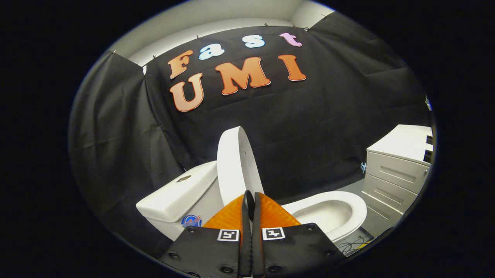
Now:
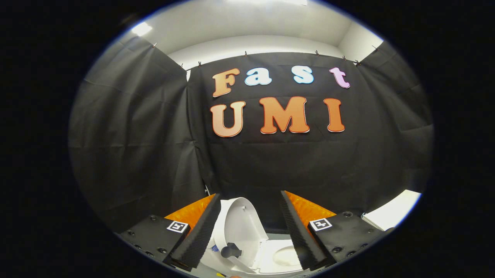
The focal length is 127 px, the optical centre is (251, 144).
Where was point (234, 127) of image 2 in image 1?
[195, 98]
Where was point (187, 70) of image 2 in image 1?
[143, 66]
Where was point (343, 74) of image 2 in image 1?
[294, 37]
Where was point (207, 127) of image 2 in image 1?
[170, 108]
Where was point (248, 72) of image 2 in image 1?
[201, 50]
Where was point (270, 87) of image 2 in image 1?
[224, 56]
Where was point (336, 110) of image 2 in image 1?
[293, 63]
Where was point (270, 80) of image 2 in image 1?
[222, 51]
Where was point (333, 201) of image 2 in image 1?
[323, 152]
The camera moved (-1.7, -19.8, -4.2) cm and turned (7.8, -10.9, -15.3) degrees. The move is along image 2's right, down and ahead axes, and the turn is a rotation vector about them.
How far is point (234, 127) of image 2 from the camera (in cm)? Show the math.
Same point in image 1: (195, 98)
Lens distortion: too large to triangulate
Depth ≈ 100.3 cm
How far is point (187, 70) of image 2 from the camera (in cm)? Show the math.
Same point in image 1: (143, 66)
Lens distortion: too large to triangulate
Depth ≈ 111.2 cm
